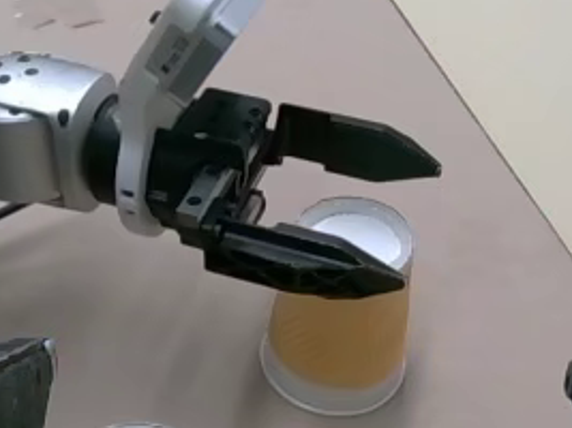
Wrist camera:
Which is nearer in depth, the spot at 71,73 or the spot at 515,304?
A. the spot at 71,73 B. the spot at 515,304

A. the spot at 71,73

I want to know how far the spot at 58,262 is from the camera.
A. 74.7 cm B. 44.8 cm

B. 44.8 cm

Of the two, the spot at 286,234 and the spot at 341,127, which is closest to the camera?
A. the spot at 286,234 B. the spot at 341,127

A. the spot at 286,234

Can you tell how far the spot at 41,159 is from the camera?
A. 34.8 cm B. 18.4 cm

A. 34.8 cm

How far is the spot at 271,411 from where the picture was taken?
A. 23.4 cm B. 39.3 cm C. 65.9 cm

B. 39.3 cm

